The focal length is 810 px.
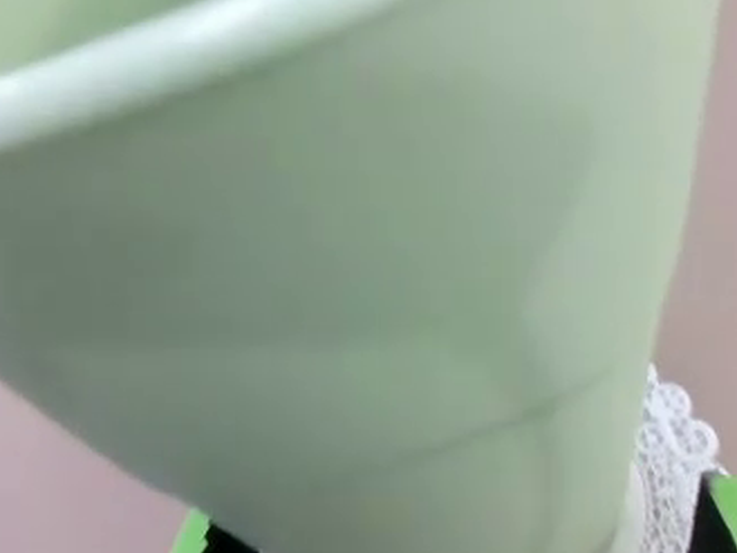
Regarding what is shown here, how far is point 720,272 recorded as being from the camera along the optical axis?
19.9cm

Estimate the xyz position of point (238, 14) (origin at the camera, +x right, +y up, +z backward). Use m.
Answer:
(-0.008, 0.015, -0.044)

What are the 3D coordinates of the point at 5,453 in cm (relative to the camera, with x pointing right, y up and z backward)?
(-11.1, -5.3, -22.7)

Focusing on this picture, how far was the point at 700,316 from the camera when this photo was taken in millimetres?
194

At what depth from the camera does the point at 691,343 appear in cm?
19.0

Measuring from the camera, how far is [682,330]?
0.632 ft

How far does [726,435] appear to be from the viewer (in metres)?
0.17

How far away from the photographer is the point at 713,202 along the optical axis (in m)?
0.21

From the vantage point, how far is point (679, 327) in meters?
0.19

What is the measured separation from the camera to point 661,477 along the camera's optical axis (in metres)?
0.17

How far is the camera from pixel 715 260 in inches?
7.96
